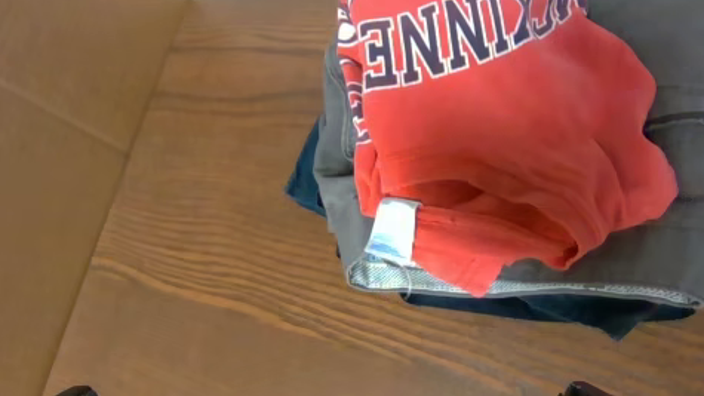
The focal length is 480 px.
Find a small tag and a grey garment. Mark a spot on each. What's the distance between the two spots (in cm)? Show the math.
Small tag: at (393, 229), depth: about 28.1 cm
Grey garment: at (692, 18), depth: about 26.8 cm
Offset in the image plane: about 20.5 cm
Depth offset = 28.1 - 26.8 = 1.3 cm
Distance = sqrt(offset in the image plane^2 + depth offset^2) = sqrt(20.5^2 + 1.3^2) = 20.5 cm
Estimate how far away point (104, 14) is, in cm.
49.9
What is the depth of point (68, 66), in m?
0.476
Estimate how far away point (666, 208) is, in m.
0.252
